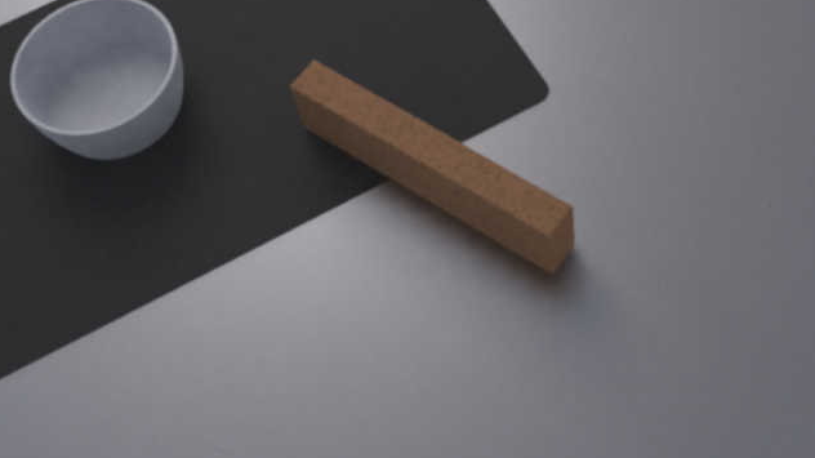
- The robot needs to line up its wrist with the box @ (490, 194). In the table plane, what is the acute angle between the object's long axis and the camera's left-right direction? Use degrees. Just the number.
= 37
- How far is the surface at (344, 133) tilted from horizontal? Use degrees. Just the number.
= 90
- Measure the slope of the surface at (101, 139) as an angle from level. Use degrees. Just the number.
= 84
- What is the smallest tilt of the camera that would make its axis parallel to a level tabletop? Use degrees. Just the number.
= 62
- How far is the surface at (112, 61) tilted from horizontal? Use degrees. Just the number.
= 0
